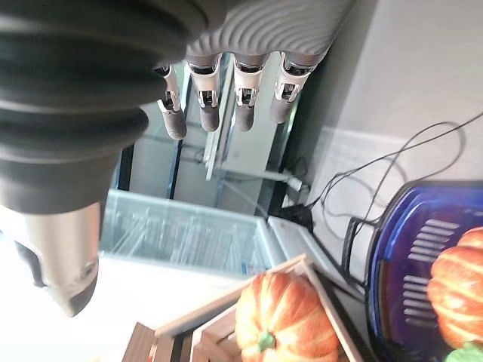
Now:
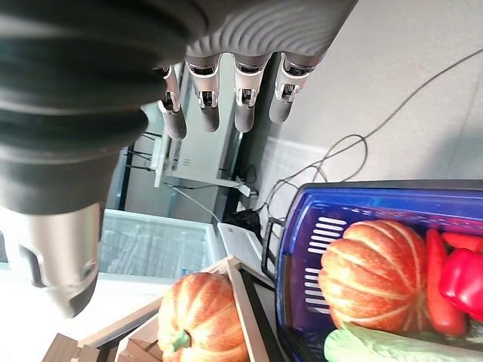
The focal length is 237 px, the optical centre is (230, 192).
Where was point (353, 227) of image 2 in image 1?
[477, 233]
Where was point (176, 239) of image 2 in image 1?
[227, 231]
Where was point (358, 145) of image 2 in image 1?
[450, 135]
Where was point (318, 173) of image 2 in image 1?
[393, 167]
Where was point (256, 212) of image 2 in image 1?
[308, 207]
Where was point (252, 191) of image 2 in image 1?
[303, 185]
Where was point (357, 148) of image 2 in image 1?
[449, 139]
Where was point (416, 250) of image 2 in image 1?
out of view
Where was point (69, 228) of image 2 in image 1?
on the gripper
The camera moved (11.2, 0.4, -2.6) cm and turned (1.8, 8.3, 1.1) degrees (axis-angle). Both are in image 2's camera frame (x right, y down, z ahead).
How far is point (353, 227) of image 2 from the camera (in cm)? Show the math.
Match in image 1: (477, 233)
Lens distortion: small
Corrected for the turn = (477, 233) rotated by (-1.8, -8.3, -1.1) degrees = (416, 231)
Disparity in x = 416 - 353 = 63 px
Pixels from centre = 416 - 230 = 186 px
Depth = (focal length * move right - pixels from centre * move ahead) / disparity = (237 * 11.2 - 186 * (-2.6)) / 63 = (2654.4 - (-483.6)) / 63 = 3138 / 63 = 49.8 cm
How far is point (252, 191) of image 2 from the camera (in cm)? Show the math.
Match in image 1: (303, 185)
Lens distortion: small
Corrected for the turn = (303, 185) rotated by (-1.8, -8.3, -1.1) degrees = (267, 192)
Disparity in x = 267 - 252 = 15 px
Pixels from centre = 267 - 230 = 37 px
Depth = (focal length * move right - pixels from centre * move ahead) / disparity = (237 * 11.2 - 37 * (-2.6)) / 15 = (2654.4 - (-96.2)) / 15 = 2750.6 / 15 = 183.4 cm
